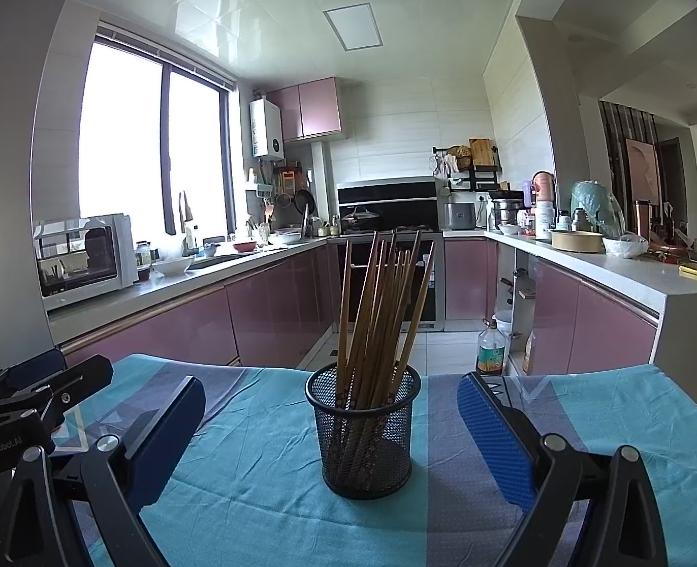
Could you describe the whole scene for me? A robot's two-jawed gripper with blue pads is positioned over a table covered by a blue cloth, with a black mesh holder full of wooden chopsticks in front of it. Behind the table is a kitchen with glossy pinkish-purple cabinets, pale countertops and a stove against the back wall. A big bright window is on the left, and various containers and kitchen items line the counters.
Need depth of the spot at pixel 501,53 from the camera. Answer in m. 1.69 metres
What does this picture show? It shows a robot gripper facing a black mesh holder of chopsticks on a cloth-covered table in a home kitchen.
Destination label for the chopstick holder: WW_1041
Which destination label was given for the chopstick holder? The chopstick holder's destination label is WW_1041.
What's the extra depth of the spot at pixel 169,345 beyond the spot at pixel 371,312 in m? 0.56 metres
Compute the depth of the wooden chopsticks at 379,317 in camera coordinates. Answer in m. 0.28 metres
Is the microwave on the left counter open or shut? The microwave's door is shut.
